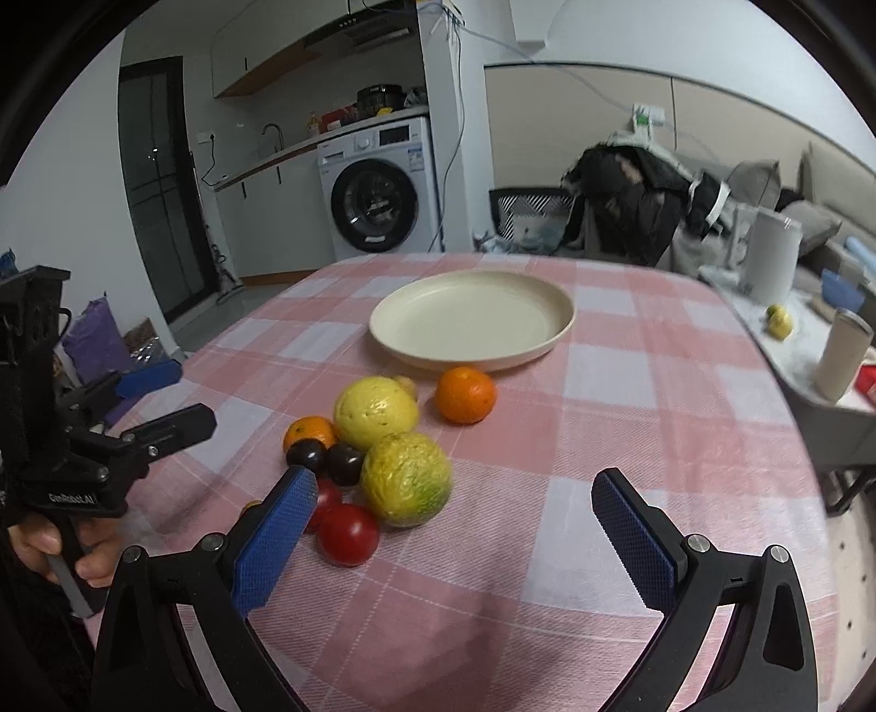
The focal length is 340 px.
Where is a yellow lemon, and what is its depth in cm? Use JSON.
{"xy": [375, 409], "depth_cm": 18.2}
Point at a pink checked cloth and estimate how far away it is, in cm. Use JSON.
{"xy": [509, 602], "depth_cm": 12.4}
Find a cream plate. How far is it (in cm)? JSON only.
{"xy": [485, 320], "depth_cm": 32.8}
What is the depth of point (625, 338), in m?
0.286
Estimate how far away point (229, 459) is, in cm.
20.9
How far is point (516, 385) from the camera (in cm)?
24.8
